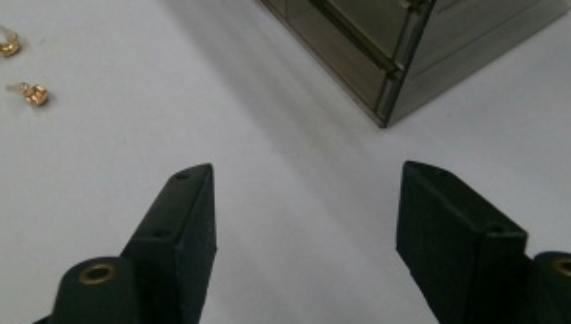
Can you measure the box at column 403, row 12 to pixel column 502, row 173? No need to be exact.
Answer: 0.09 metres
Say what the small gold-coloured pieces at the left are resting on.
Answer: The small gold-coloured pieces are resting on a pale, flat surface.
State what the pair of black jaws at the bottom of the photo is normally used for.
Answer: gripping and holding objects
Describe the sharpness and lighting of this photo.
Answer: The photo is slightly soft and grainy, with dull, fairly even lighting.
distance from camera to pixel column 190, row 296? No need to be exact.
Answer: 0.07 metres
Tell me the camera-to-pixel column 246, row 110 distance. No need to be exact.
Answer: 0.20 metres
